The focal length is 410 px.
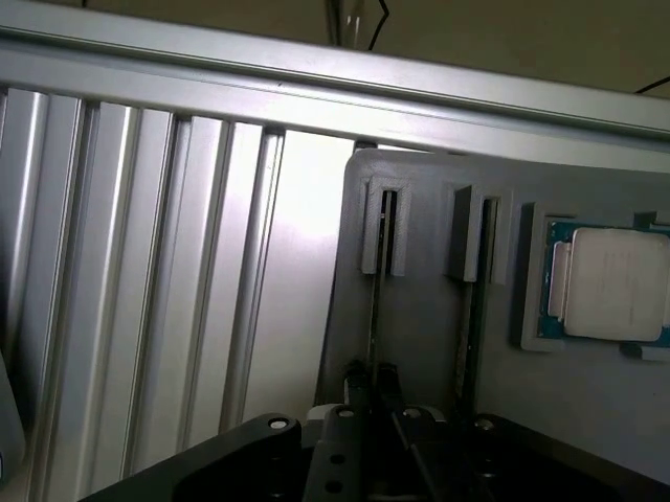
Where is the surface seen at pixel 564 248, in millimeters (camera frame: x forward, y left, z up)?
(155, -87, 3)

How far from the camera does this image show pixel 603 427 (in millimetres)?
169

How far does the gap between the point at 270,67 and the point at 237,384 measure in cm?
13.6

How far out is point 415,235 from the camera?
16.8 cm

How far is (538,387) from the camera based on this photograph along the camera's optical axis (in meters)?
0.168

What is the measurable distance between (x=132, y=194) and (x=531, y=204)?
16.5cm

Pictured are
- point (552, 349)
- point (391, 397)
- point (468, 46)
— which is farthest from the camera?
point (468, 46)

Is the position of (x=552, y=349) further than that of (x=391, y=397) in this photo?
Yes

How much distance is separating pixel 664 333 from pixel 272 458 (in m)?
0.155

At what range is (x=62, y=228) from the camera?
175 mm

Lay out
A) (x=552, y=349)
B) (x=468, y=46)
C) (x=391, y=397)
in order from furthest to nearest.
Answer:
1. (x=468, y=46)
2. (x=552, y=349)
3. (x=391, y=397)

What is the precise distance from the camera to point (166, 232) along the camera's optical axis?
0.580ft

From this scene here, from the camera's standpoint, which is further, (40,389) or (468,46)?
(468,46)

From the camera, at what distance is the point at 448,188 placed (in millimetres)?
167

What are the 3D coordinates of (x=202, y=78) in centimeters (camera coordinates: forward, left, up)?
(17.6, 5.6, 7.6)

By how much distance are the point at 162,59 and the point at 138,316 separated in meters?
0.110

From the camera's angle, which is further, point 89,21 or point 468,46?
point 468,46

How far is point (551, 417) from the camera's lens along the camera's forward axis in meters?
0.169

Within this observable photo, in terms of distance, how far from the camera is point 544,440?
0.300ft

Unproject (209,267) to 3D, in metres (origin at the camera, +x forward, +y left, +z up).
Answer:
(0.177, 0.054, -0.005)

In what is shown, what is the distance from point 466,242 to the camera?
148mm

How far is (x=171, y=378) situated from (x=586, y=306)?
171 millimetres

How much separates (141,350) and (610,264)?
0.632 ft
